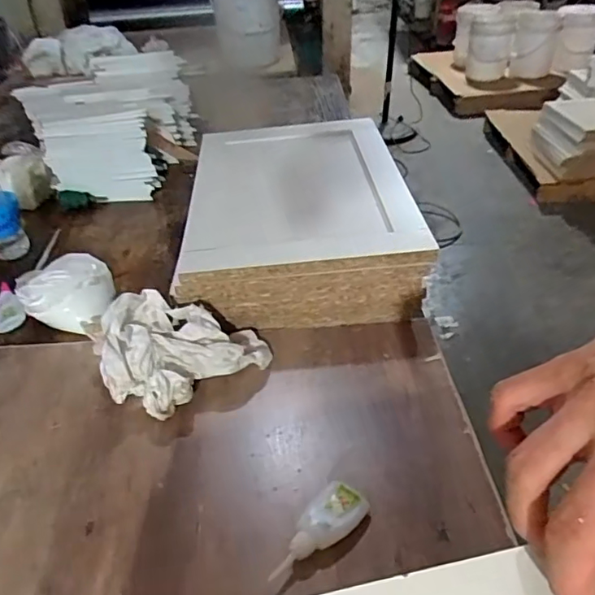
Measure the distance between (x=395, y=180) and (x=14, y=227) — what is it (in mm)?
650

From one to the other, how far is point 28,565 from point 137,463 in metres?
0.116

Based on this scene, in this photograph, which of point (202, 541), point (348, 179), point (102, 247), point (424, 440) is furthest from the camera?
point (348, 179)

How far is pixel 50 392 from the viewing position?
0.563 meters

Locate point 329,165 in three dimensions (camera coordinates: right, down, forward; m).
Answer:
(0.054, -0.222, 0.923)

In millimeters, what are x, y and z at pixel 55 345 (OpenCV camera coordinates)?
(-285, 57, 624)

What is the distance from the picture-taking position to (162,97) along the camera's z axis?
990mm

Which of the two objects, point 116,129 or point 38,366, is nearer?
point 38,366

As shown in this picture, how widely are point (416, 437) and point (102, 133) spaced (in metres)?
0.675

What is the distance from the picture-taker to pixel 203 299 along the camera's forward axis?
0.596m

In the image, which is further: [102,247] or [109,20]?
[109,20]

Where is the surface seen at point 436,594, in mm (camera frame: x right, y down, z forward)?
(63, 135, 244)

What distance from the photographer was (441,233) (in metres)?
2.722

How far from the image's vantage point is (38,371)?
586mm

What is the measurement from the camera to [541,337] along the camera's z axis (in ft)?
7.069

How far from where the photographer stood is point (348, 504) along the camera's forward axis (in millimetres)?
434

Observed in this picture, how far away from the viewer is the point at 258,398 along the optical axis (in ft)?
1.773

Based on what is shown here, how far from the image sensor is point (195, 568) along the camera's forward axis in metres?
0.412

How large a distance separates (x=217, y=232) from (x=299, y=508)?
0.575 metres

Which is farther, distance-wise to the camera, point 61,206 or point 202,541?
point 61,206

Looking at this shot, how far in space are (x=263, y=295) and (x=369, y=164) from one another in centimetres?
46.3

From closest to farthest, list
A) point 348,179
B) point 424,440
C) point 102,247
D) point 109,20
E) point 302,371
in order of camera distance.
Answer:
point 424,440 → point 302,371 → point 102,247 → point 348,179 → point 109,20

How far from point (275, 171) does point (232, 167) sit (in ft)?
0.247
